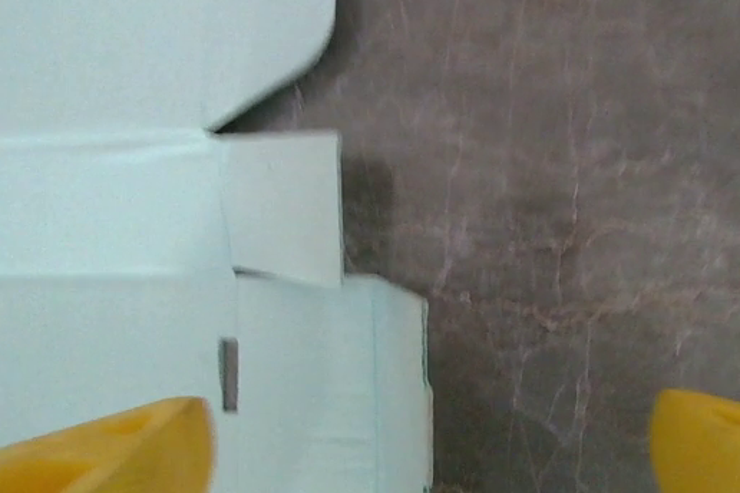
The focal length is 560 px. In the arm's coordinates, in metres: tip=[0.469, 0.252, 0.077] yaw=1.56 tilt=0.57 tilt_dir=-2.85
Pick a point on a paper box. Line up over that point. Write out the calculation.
Paper box: at (151, 258)
Spot straight below the gripper: (466, 361)
Offset right in the image ~ -0.091 m
Offset up in the image ~ 0.026 m
Image right, in the arm's axes = (cos(yaw), sin(yaw)) = (cos(1.56), sin(1.56)) = (0.011, 1.000)
Image up, in the arm's axes = (-sin(yaw), cos(yaw)) = (-1.000, 0.011)
Move = offset right * image right + offset up * image up = -0.091 * (0.011, 1.000) + 0.026 * (-1.000, 0.011) = (-0.027, -0.091) m
New position = tip + move = (0.469, 0.252) + (-0.027, -0.091) = (0.442, 0.161) m
Length of the move = sqrt((-0.027)**2 + (-0.091)**2) = 0.095 m
Already lined up (within 0.02 m)? 0.095 >= 0.02, so no
